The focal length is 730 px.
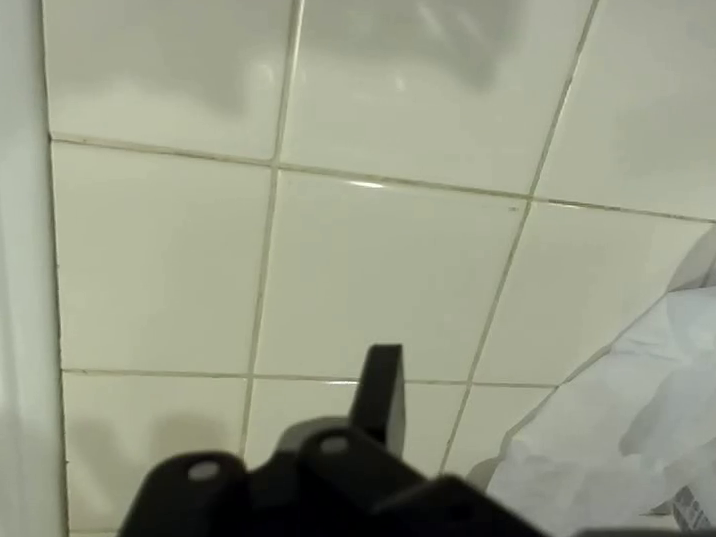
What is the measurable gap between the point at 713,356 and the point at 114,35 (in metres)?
0.32

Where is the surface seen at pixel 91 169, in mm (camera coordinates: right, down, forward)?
(-100, -38, 298)

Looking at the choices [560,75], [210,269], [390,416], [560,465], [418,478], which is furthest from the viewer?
[560,465]

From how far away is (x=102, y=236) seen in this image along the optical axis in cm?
31.5

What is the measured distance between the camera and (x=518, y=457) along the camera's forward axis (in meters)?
0.40

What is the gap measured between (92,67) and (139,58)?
0.02 m

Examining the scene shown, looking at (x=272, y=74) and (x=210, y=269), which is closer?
(x=272, y=74)

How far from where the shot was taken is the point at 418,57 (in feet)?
0.93

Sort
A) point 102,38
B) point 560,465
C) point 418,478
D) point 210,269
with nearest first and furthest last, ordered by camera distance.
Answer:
point 418,478 < point 102,38 < point 210,269 < point 560,465

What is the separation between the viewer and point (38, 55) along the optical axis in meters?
0.27

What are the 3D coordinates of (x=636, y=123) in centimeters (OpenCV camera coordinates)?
(12.1, -6.4, 30.8)

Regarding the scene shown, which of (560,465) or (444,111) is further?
(560,465)

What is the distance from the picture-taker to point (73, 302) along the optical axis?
0.33 m

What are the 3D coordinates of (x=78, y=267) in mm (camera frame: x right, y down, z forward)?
(-113, 0, 322)

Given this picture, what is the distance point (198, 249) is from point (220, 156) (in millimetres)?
44

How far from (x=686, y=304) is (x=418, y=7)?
0.20 meters

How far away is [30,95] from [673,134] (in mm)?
256

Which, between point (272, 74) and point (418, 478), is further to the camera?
point (272, 74)

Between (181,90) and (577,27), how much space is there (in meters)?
0.15

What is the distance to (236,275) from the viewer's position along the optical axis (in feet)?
1.09

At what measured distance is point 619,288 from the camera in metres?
0.36

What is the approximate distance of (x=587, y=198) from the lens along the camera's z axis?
0.33 m

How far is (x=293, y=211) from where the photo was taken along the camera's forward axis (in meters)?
0.32
